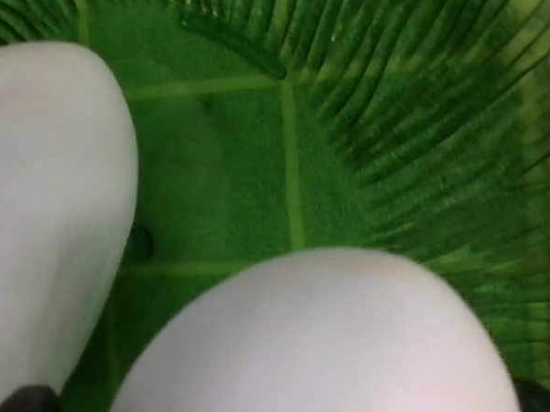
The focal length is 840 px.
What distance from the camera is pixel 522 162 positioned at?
0.523ft

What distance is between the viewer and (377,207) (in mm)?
172

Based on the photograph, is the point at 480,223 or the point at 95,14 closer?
the point at 480,223

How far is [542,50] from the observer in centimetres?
15.4

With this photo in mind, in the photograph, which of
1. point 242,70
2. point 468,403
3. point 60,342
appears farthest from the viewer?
point 242,70

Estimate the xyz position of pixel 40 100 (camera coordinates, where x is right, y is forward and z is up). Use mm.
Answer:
(-44, 156, 20)

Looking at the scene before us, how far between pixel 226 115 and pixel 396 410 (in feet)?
0.33

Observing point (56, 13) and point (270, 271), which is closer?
point (270, 271)

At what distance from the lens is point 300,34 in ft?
0.57

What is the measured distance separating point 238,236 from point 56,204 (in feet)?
0.15

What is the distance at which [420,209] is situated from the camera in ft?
0.56

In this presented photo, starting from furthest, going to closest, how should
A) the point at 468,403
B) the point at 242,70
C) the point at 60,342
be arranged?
the point at 242,70 → the point at 60,342 → the point at 468,403

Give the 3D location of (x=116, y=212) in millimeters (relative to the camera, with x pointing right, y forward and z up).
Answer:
(-31, 161, -1)

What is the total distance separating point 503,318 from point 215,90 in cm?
7.6

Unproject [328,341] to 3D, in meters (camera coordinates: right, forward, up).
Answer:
(0.006, 0.099, -0.016)

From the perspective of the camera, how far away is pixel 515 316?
0.16m

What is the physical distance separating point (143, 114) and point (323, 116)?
42 mm

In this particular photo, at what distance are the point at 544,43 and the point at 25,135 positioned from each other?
95 millimetres

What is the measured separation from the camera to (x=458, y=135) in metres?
0.17

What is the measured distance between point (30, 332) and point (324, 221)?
0.06 metres

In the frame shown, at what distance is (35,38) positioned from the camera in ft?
0.65

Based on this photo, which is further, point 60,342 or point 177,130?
point 177,130

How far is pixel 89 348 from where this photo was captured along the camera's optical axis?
0.20 metres
